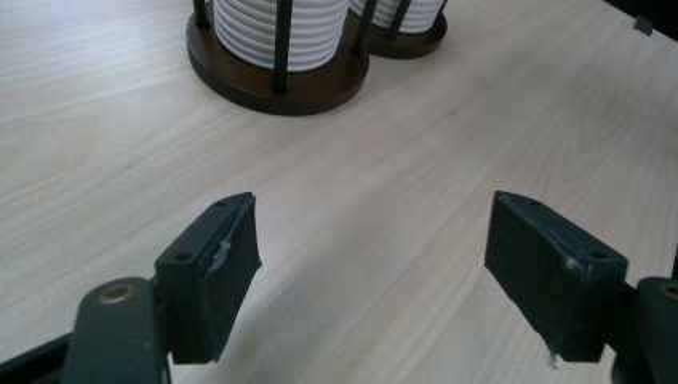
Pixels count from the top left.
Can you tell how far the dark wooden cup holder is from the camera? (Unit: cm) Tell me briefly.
Close to 18.9 centimetres.

